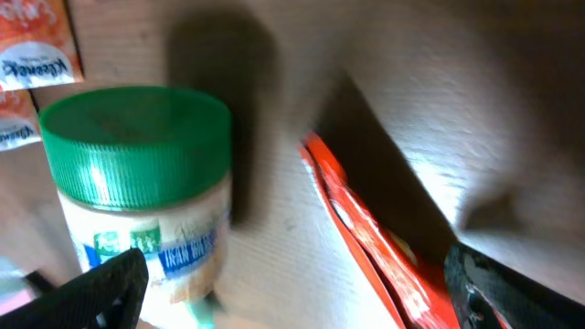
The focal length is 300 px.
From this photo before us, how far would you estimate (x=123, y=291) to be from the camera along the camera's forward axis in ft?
0.28

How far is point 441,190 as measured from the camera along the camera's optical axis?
9.9 centimetres

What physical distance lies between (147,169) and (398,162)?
0.08m

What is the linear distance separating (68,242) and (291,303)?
318mm

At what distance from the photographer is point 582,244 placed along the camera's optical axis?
0.08 metres

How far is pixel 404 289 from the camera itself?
108mm

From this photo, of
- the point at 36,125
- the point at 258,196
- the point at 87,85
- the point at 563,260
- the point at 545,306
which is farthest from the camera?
the point at 36,125

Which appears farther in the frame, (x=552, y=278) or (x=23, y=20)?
(x=23, y=20)

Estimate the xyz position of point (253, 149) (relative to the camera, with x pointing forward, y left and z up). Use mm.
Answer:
(137, 17, 6)

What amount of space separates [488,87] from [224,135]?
0.09 metres

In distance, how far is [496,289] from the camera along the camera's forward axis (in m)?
0.07

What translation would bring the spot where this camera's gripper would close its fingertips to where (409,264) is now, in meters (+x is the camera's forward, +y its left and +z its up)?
(0.009, -0.043, -0.001)

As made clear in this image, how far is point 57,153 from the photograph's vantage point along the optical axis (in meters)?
0.09

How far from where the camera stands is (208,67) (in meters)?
0.13

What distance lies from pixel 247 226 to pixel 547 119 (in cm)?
13.1

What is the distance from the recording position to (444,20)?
82 millimetres

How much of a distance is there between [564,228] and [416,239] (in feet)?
0.14

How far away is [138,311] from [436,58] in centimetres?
11.8

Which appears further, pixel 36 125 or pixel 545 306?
pixel 36 125

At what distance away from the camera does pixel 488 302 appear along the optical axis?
0.236 ft

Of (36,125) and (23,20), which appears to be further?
(36,125)

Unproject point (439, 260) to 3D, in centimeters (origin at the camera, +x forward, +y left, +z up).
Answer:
(10.9, -5.5, -3.6)

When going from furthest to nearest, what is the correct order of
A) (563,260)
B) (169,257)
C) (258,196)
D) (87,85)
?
(87,85) > (258,196) > (169,257) > (563,260)

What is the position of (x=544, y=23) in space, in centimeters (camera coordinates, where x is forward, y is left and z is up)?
(7.2, -6.2, 3.4)

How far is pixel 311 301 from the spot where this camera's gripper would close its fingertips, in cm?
7.2

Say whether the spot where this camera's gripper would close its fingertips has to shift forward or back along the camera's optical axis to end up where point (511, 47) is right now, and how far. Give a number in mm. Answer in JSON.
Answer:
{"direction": "back", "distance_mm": 18}

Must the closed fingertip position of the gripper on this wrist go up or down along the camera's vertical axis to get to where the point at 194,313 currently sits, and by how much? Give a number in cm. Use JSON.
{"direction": "down", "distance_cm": 6.6}
